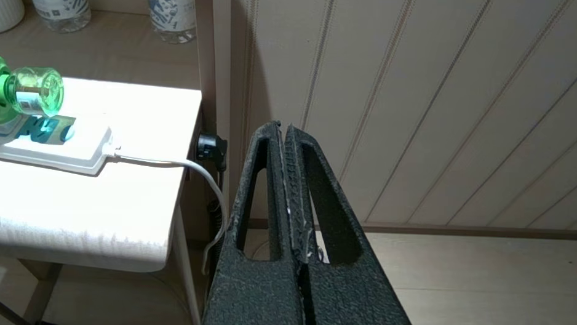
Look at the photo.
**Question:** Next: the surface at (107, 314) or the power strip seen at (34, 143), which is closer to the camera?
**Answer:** the power strip seen at (34, 143)

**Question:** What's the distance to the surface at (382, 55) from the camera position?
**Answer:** approximately 65.9cm

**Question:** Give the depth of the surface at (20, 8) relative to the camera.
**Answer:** approximately 52.2cm

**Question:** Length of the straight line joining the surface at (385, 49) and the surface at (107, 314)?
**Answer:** approximately 92.3cm

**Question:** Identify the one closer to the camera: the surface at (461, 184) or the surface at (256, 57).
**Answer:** the surface at (256, 57)

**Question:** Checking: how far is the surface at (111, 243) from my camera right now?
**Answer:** approximately 35.2cm

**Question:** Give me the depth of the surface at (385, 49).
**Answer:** approximately 64.9cm

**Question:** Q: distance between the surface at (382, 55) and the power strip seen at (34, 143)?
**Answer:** approximately 52.0cm

